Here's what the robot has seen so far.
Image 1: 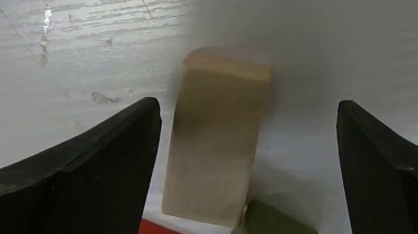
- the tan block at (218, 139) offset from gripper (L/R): Left: 0.9cm
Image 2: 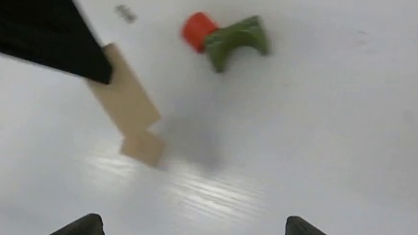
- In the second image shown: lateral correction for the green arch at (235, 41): Right
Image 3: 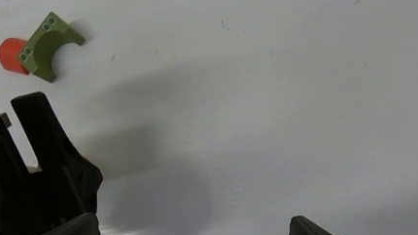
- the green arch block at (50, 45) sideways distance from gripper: Left: 15.8cm
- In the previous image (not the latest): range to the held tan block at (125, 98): 25.7cm
